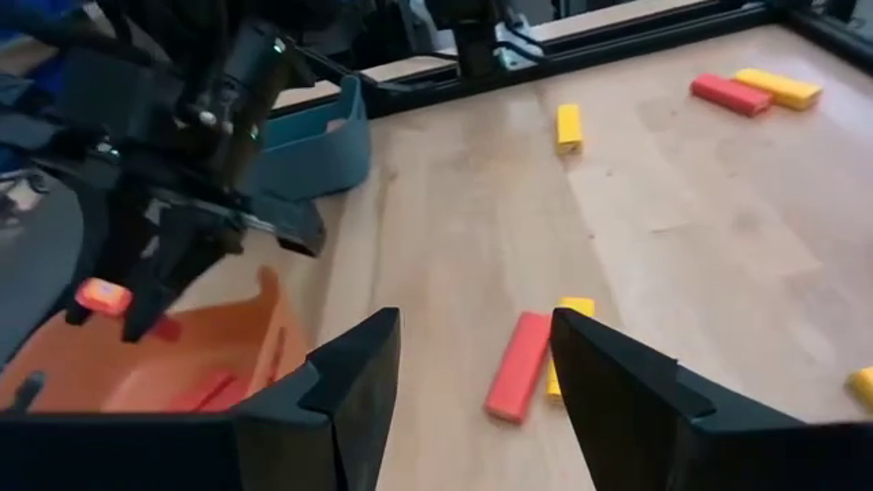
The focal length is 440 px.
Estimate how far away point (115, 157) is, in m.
0.235
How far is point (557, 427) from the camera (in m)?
0.268
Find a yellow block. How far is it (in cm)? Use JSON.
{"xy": [795, 94], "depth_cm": 40.9}
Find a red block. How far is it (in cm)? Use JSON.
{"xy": [744, 100], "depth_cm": 42.4}
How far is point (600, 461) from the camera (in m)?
0.082
